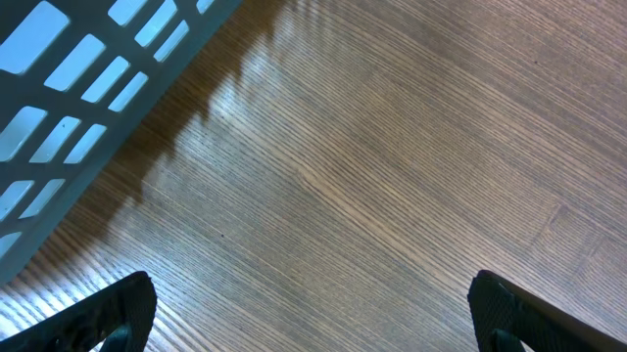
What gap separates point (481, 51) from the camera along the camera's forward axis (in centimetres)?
23.2

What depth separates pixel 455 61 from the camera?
231 mm

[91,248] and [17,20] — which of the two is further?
[91,248]

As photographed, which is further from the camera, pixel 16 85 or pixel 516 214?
pixel 516 214

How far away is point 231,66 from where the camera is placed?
23.0 centimetres

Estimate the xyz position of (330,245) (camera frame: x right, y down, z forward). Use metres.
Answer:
(0.011, 0.048, 0.220)

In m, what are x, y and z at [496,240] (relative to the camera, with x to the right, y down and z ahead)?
(0.127, 0.044, 0.221)

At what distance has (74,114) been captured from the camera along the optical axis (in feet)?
0.48

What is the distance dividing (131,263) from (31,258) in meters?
0.07

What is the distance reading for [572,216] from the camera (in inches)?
8.78

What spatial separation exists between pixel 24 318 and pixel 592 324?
0.39 meters

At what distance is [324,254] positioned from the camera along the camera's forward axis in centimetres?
22.0

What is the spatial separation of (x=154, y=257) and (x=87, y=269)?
0.05 metres

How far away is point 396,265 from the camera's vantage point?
0.721 ft

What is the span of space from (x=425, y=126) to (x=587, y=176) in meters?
0.12

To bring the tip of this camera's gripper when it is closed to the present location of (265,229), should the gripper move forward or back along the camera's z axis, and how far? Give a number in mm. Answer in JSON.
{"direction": "forward", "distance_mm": 126}

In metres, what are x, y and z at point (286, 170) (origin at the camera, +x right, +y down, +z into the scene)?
(-0.020, -0.004, 0.224)

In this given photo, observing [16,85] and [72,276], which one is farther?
[72,276]

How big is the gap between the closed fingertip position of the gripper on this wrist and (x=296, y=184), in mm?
132

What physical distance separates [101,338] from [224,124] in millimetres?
172

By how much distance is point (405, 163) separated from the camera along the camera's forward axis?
22.5cm

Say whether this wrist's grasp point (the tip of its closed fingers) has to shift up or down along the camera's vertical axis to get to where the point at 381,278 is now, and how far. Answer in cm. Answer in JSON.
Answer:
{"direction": "down", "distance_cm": 3.6}

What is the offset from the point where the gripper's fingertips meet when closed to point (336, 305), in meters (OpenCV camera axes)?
(0.015, 0.055, 0.122)

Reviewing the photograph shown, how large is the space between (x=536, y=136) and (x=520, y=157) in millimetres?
20

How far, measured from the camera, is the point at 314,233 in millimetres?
221
